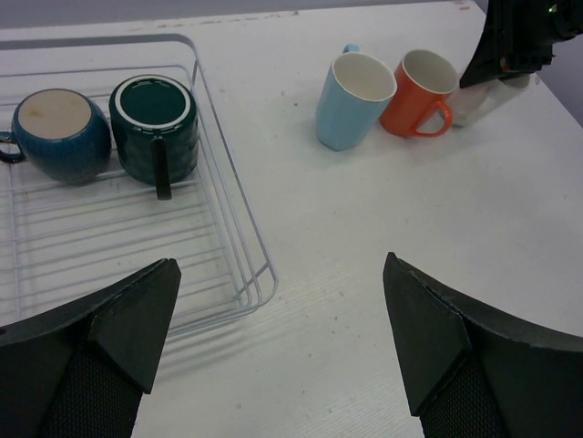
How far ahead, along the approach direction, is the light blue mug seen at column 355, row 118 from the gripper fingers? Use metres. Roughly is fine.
0.30 m forward.
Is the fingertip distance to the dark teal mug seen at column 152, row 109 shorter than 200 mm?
No
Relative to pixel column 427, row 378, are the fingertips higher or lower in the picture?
The fingertips are higher in the picture.
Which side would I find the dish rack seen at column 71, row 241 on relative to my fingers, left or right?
left
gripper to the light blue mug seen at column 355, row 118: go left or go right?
Right, judging by the image.
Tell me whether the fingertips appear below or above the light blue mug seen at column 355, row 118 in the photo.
The fingertips appear below the light blue mug seen at column 355, row 118 in the photo.
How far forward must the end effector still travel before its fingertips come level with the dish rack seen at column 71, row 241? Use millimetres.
152 mm.
